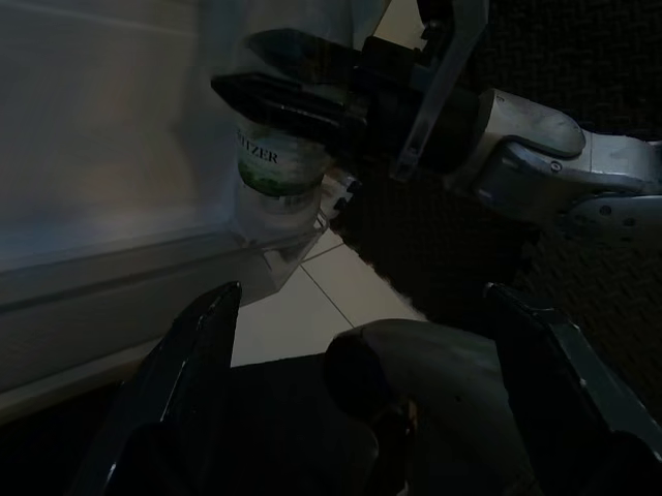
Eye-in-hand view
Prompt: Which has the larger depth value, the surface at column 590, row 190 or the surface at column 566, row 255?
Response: surface at column 566, row 255

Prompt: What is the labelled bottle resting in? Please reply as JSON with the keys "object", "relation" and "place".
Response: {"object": "labelled bottle", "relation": "in", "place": "door shelf"}

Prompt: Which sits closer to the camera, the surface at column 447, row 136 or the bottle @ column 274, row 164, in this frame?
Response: surface at column 447, row 136

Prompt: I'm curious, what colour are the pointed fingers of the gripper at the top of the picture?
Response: Black

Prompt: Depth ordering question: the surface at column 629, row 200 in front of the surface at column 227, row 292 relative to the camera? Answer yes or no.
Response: no

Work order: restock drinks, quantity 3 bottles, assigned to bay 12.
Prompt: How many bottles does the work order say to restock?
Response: The work order says to restock 3 bottles.

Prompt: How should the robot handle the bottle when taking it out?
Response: Grip firmly, lift upright, clear the rim

